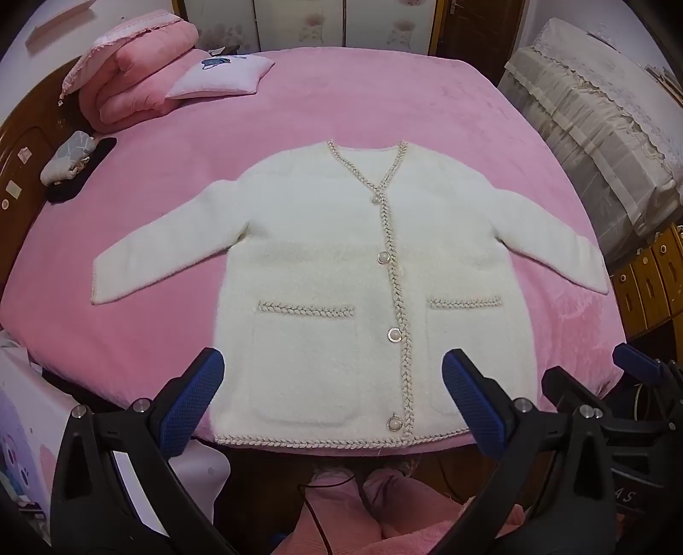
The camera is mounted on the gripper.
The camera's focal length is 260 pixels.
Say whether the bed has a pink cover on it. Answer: Yes, the bed has a pink cover on it.
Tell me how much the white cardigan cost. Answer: Can't tell from the photo.
Tell me how far into the scene the surface at <412, 427> sits, measured from the camera. Answer: 39.0 cm
At what distance from the camera does the surface at <126, 212> appear? Answer: 63.6 cm
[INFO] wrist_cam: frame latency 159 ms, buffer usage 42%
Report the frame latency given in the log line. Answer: The frame latency is 159 ms.
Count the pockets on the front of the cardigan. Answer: There are two pockets on the front of the cardigan.
what is distance of the pink bed at pixel <384, 107> to the camera Answer: 88.5 cm
